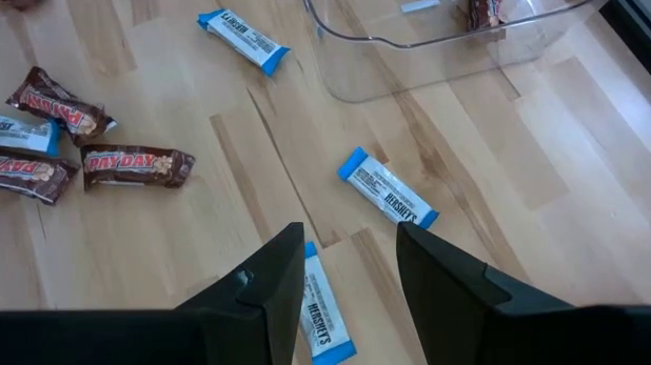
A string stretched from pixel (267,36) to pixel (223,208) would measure 18 centimeters.
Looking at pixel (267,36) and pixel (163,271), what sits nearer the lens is pixel (163,271).
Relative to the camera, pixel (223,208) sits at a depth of 30 centimeters.
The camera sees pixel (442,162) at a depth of 31 centimeters.
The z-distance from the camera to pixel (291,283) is 8 centimeters.
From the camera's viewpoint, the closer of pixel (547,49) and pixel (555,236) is pixel (555,236).
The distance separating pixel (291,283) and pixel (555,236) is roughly 30 centimeters.
